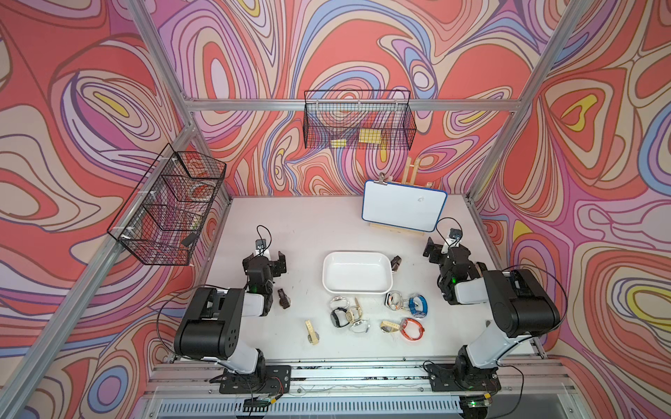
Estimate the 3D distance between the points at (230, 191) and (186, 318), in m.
0.865
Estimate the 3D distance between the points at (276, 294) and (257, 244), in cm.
18.4
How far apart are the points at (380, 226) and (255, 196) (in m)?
0.635
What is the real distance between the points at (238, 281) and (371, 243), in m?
0.555
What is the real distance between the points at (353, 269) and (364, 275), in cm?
4.7
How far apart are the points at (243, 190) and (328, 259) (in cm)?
59.3
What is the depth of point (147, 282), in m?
0.760
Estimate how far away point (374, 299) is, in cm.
90.7
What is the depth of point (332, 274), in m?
0.967
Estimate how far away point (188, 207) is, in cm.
94.3
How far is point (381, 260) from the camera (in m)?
0.924
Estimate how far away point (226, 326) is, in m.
0.462
